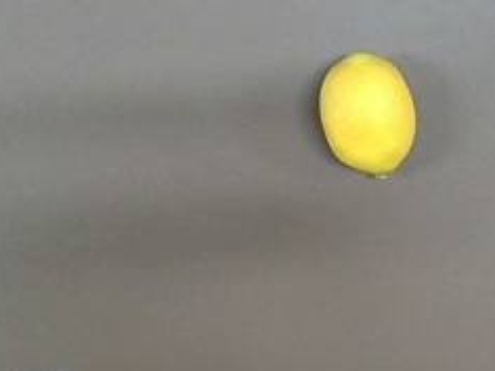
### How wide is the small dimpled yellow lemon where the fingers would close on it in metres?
approximately 0.066 meters

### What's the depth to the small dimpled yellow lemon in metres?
approximately 0.548 meters

